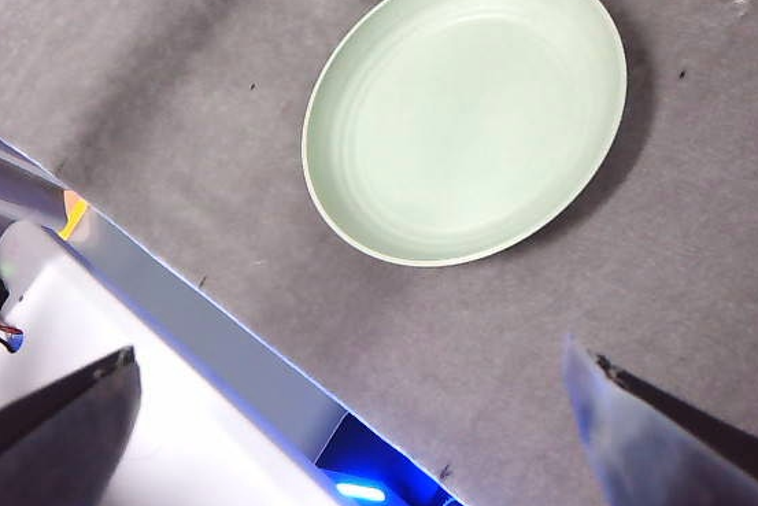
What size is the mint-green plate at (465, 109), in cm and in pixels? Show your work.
Actual size ≈ 19.5 cm
Opposite edges: (323, 218), (603, 8)
Size in the image = √((603 − 323)² + (218 − 8)²) = 350 px
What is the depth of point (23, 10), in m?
0.686
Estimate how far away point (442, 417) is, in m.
0.338
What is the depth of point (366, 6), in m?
0.455
